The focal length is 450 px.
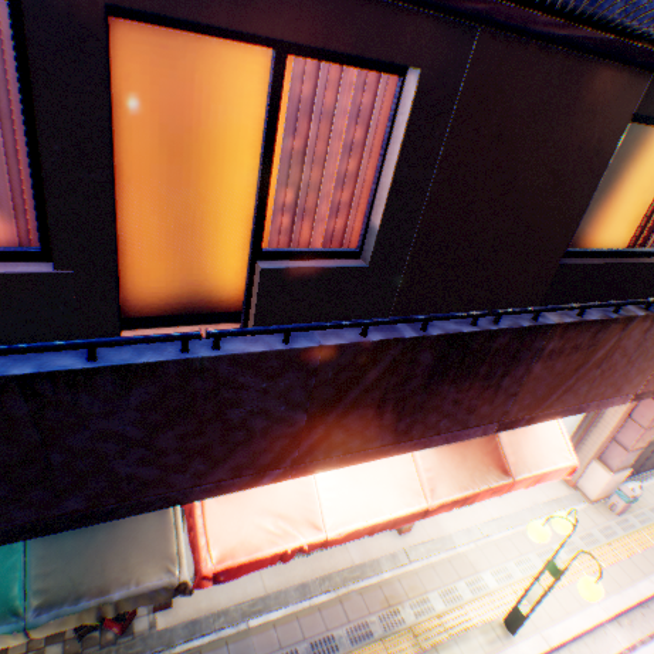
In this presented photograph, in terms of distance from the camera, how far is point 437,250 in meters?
4.48

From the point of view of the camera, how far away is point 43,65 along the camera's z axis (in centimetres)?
246

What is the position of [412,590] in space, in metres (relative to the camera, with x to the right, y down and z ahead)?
(1.31, 4.09, 7.21)

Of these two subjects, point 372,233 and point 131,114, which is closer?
point 131,114

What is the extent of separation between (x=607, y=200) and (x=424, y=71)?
13.3 ft

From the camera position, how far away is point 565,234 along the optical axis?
16.9 ft

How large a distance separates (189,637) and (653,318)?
21.6 feet

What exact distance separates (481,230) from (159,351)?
3.47 meters

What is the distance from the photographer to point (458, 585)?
7450 millimetres

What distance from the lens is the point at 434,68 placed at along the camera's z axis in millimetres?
3423

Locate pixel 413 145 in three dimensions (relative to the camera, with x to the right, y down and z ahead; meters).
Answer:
(0.71, -1.50, 3.72)

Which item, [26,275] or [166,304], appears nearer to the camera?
[26,275]

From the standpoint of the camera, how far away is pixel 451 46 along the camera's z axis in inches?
133

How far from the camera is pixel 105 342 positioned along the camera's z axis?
7.05 feet

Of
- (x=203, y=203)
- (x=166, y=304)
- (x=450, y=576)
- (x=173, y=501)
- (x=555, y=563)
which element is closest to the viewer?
(x=173, y=501)

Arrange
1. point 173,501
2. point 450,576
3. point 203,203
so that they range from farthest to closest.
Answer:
1. point 450,576
2. point 203,203
3. point 173,501

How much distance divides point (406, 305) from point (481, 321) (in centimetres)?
142

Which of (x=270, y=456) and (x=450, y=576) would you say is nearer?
(x=270, y=456)

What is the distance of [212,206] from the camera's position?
3762 mm

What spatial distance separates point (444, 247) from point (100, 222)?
10.1 feet

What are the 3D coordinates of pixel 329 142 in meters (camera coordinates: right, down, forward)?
(0.02, -1.55, 3.75)

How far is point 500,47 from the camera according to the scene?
11.6 ft

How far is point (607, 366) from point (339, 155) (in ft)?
10.5
